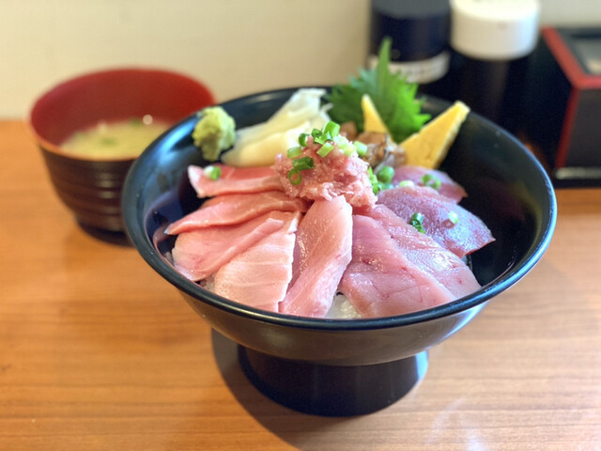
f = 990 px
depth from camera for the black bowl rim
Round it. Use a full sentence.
In this image, the depth of the black bowl rim is roughly 38 centimeters.
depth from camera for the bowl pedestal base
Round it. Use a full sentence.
In this image, the depth of the bowl pedestal base is roughly 45 centimeters.
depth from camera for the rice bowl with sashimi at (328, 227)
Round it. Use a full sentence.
In this image, the depth of the rice bowl with sashimi at (328, 227) is roughly 43 centimeters.
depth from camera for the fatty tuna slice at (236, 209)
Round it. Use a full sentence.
In this image, the depth of the fatty tuna slice at (236, 209) is roughly 47 centimeters.
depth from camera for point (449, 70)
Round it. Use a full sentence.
In this image, the depth of point (449, 70) is roughly 63 centimeters.
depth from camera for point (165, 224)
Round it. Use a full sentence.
In this image, the depth of point (165, 224) is roughly 47 centimeters.
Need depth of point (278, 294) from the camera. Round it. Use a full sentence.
The distance between the lens and point (278, 294) is 42 centimeters.
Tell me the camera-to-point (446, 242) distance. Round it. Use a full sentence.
The distance from the camera to point (446, 242) is 45 centimeters.
